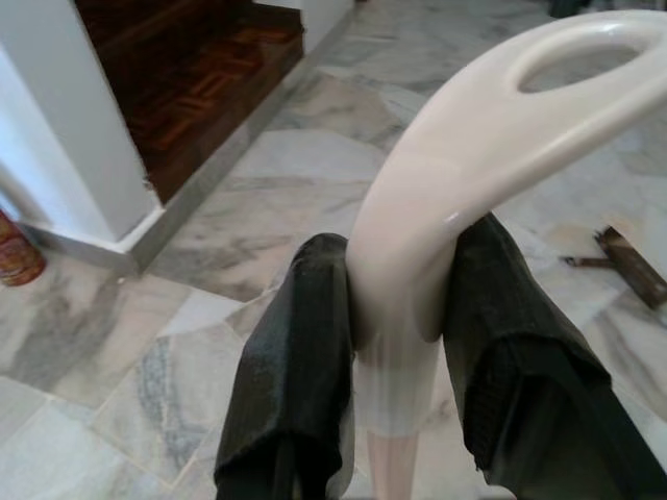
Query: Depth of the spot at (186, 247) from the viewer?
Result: Roughly 1.030 m.
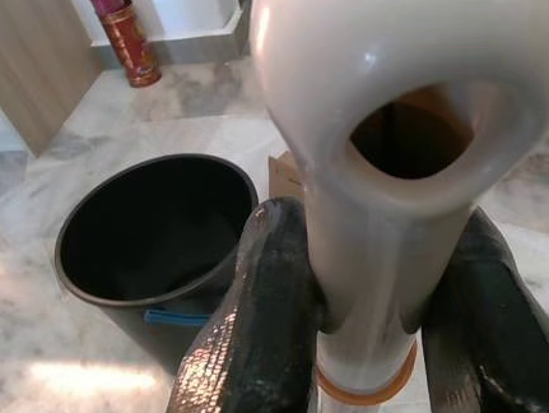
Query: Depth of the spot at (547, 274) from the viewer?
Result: Roughly 0.854 m.
